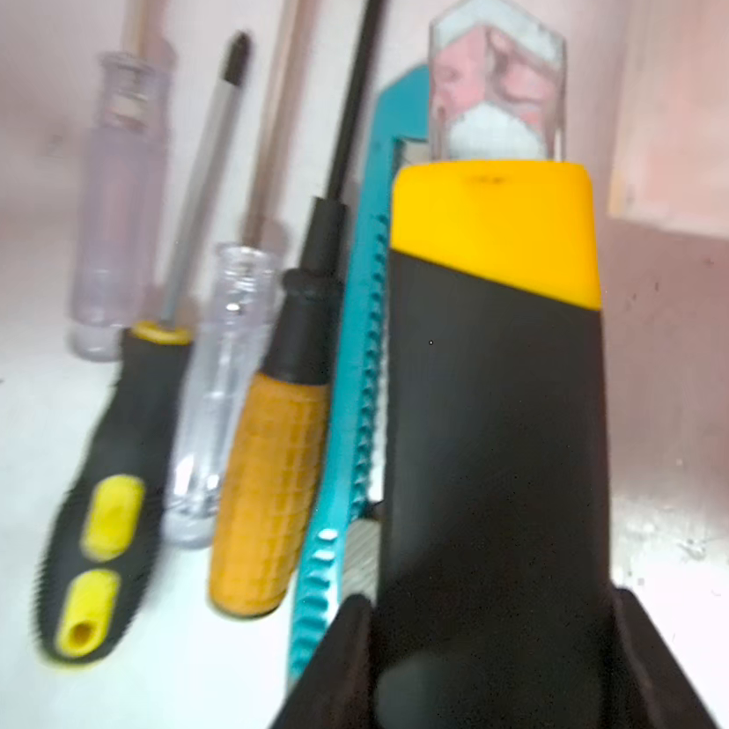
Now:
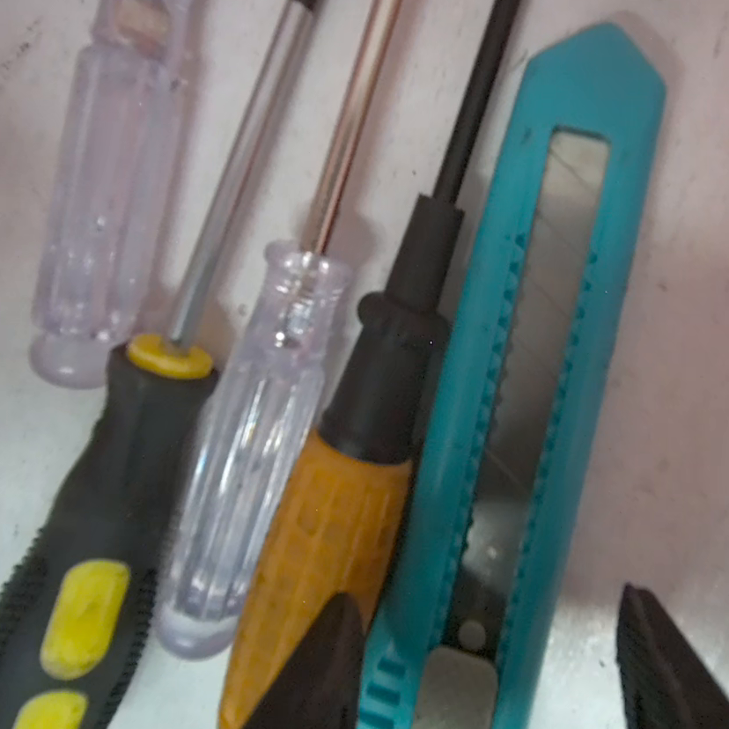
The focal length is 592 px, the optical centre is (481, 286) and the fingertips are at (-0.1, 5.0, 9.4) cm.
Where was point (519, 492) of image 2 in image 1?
[403, 398]
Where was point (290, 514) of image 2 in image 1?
[243, 426]
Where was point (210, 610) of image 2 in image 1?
[199, 510]
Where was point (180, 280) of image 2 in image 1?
[164, 279]
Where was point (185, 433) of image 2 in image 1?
[175, 386]
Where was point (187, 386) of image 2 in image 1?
[174, 349]
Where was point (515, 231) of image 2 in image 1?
[377, 212]
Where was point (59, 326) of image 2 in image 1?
[87, 319]
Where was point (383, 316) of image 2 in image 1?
[298, 283]
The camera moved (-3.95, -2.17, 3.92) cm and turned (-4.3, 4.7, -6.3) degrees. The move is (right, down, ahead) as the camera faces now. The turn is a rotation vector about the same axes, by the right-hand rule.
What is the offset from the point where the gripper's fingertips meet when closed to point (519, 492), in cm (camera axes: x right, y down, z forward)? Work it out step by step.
Same point in image 1: (403, 398)
Lens distortion: small
Without the rotation = (403, 398) rotated by (4.3, -4.7, 6.3) degrees = (345, 342)
Shift in x = 345 - 519 = -174 px
Pixels from centre = 345 - 481 = -136 px
Depth = (focal length * move right - pixels from centre * move ahead) / shift = (592 * (-3.95) - (-136) * 3.92) / (-174) = (-2338.4 - (-533.12)) / (-174) = -1805.28 / (-174) = 10.4 cm
Right of the camera: about 0.7 cm
Down from the camera: about 3.4 cm
From the fingertips = (right, down, depth) - fingertips = (0.7, 3.4, 10.4) - (-0.1, 5.0, 9.4) = (0.8, -1.6, 1.0) cm
If I closed now, would that point be between the fingertips? no
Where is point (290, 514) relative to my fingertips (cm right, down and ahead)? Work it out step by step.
Same point in image 1: (243, 426)
Lens distortion: small
Without the rotation = (243, 426) rotated by (4.3, -4.7, 6.3) degrees = (176, 354)
Shift in y = 354 - 514 = -160 px
Pixels from centre = 354 - 286 = 68 px
Depth = (focal length * move down - pixels from centre * move ahead) / shift = (592 * (-2.17) - 68 * 3.92) / (-160) = (-1284.64 - 266.56) / (-160) = -1551.2 / (-160) = 9.7 cm
Right of the camera: about -3.1 cm
Down from the camera: about 3.5 cm
From the fingertips = (right, down, depth) - fingertips = (-3.1, 3.5, 9.7) - (-0.1, 5.0, 9.4) = (-3.0, -1.5, 0.3) cm
If I closed now, would that point be between the fingertips? maybe
